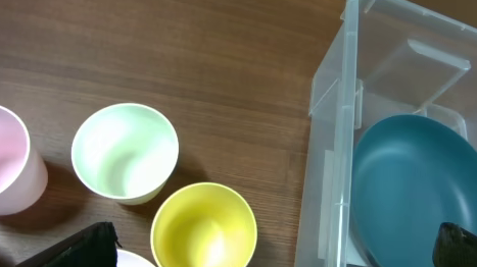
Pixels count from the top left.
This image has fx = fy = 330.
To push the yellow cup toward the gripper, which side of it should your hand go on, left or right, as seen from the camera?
left

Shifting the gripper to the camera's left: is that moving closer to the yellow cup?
yes

